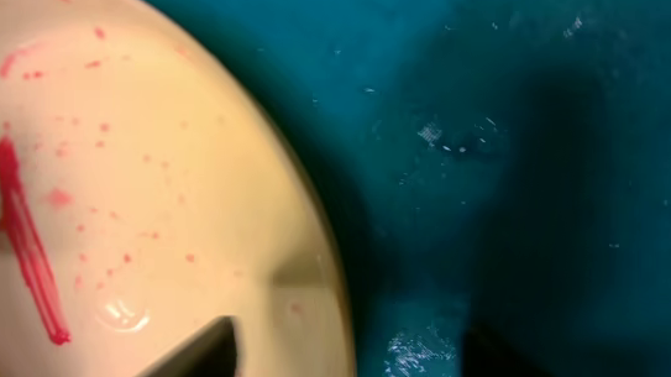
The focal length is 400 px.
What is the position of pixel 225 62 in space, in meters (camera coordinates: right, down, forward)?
(-0.028, -0.032, 0.103)

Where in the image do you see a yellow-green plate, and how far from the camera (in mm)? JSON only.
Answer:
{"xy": [142, 132], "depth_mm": 112}

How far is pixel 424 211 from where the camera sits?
92mm

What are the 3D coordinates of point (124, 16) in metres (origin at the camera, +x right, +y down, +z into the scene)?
(-0.055, -0.045, 0.106)

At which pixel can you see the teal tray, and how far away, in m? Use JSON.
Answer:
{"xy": [550, 119], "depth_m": 0.079}

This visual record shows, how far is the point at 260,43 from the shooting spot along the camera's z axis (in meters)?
0.10

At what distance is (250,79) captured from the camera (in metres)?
0.10

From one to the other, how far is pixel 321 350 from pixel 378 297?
0.072 feet

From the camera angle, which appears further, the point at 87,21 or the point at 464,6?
the point at 87,21

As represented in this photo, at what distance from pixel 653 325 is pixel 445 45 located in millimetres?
72

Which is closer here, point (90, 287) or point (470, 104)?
point (470, 104)

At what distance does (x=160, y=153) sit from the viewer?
11.1 cm

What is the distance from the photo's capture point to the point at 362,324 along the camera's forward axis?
0.340ft

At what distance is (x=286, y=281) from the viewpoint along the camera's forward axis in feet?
0.34

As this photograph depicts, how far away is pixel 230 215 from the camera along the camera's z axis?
0.349 ft

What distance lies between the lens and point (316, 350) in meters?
0.11

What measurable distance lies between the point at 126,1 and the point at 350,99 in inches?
2.57

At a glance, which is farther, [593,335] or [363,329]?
[363,329]

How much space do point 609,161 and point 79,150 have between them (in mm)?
137
